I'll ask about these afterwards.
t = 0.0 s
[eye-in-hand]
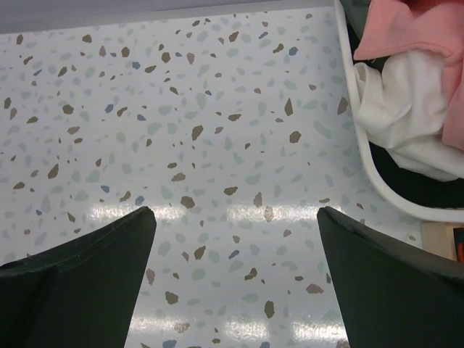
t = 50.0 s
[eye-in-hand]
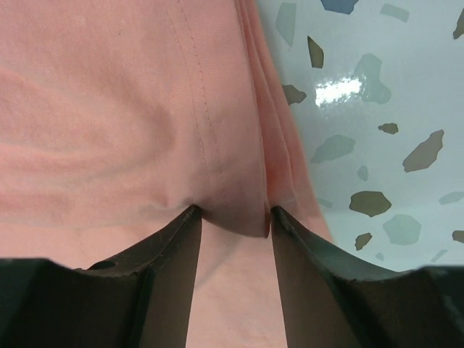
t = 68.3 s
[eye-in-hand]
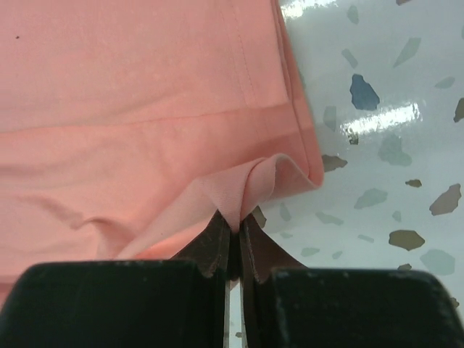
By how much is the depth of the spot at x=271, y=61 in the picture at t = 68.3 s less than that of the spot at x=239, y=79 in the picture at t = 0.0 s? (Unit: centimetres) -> 27.0 cm.
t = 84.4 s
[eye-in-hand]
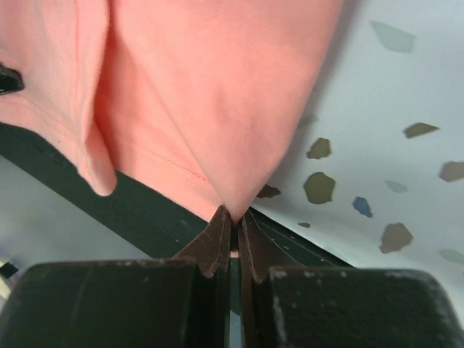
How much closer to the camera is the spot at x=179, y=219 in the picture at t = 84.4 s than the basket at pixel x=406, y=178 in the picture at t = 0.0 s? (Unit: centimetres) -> 11.7 cm.
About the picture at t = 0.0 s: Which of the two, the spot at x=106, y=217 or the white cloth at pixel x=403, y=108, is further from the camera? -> The spot at x=106, y=217.
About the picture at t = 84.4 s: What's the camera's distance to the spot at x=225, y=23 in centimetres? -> 10.3 cm.
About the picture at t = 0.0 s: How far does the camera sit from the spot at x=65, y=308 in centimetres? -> 7.4 cm.
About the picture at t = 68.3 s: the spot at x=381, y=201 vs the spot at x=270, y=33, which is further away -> The spot at x=381, y=201.
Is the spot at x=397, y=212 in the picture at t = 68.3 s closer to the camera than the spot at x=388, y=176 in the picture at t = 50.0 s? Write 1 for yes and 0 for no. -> 0
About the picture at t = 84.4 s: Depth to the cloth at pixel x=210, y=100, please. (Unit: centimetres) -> 11.8 cm.
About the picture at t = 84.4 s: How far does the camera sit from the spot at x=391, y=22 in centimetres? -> 8.6 cm.
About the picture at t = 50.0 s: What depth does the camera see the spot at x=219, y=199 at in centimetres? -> 14.2 cm.
